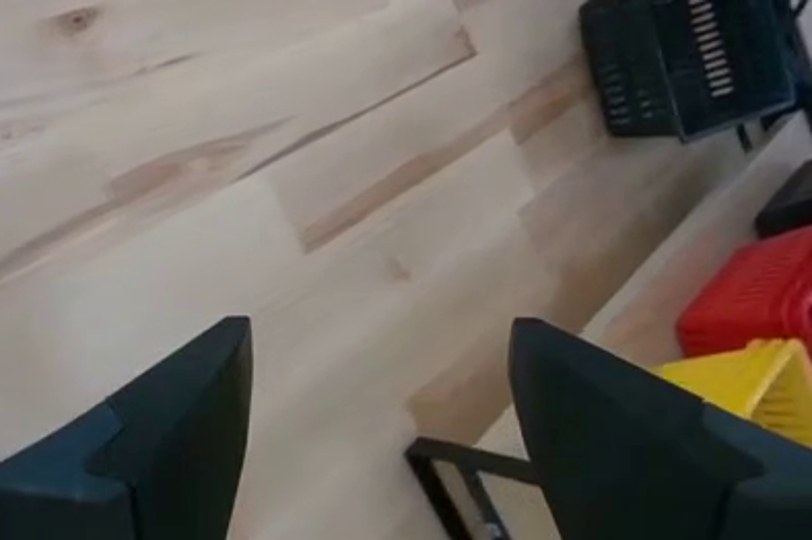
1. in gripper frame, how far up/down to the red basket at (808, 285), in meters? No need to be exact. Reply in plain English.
The up/down move of the end effector in its own frame that lines it up with the red basket at (808, 285) is 0.08 m down.
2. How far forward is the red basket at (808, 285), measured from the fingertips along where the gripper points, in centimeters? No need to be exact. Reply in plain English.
Along the tool axis, the red basket at (808, 285) sits beyond the tool tip by 19 cm.
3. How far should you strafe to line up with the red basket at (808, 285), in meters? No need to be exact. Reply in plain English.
The lateral offset of the red basket at (808, 285) from the gripper fingertips is 0.22 m right.
